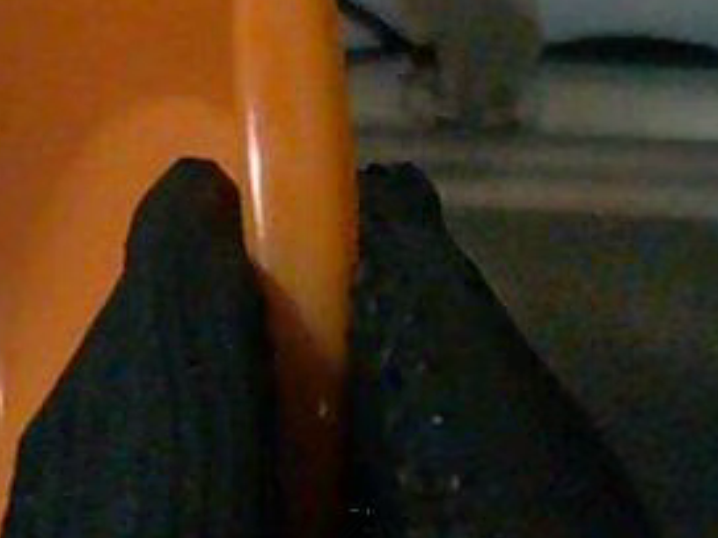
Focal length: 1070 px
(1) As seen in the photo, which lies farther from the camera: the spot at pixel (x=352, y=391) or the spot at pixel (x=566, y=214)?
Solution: spot at pixel (x=566, y=214)
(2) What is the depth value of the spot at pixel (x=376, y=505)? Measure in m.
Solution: 0.069
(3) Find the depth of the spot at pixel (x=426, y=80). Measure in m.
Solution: 0.340
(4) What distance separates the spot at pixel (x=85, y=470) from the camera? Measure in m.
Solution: 0.062
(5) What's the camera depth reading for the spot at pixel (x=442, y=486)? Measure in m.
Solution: 0.064
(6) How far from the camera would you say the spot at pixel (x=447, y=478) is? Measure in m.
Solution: 0.064
